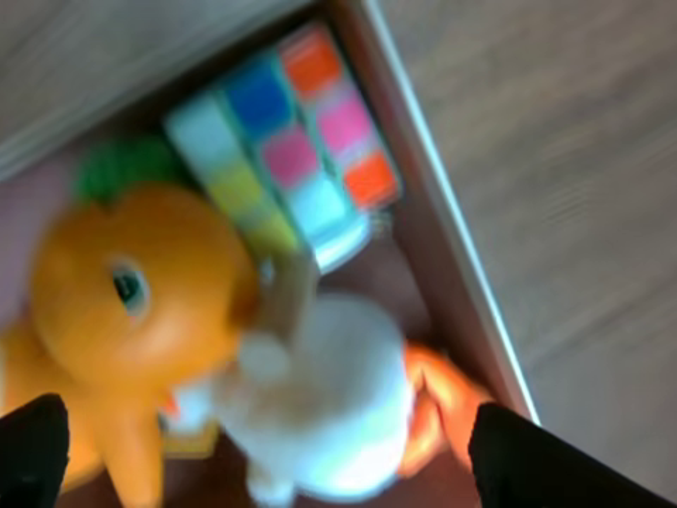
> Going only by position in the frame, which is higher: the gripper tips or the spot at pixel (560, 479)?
The gripper tips.
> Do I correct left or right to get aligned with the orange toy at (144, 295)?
Left.
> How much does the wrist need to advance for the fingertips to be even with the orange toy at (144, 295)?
Approx. 2.4 centimetres.
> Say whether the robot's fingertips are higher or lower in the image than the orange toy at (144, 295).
Lower.
